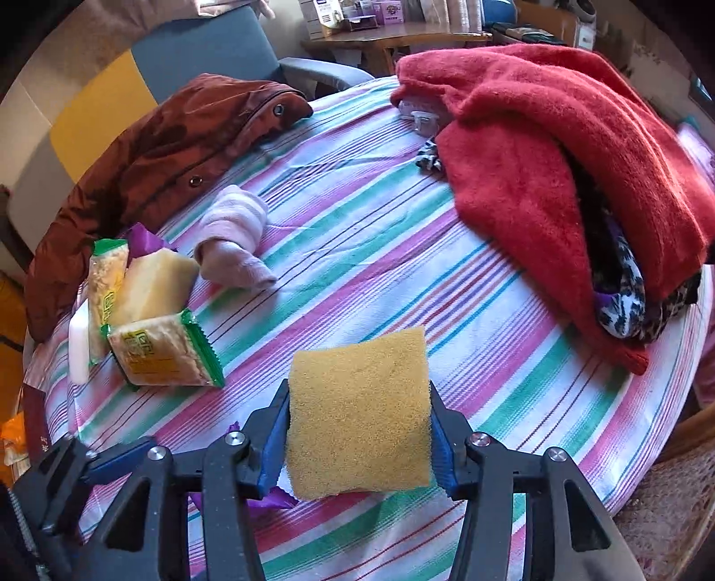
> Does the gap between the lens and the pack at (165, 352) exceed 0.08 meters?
Yep
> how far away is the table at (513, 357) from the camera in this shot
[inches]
5.3 inches
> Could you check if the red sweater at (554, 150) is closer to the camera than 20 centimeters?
Yep
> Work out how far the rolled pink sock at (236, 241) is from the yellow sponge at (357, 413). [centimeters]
14.0 centimeters
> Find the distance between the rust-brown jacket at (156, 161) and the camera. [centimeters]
23.3 centimeters
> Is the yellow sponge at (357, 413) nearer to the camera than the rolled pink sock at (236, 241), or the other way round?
The yellow sponge
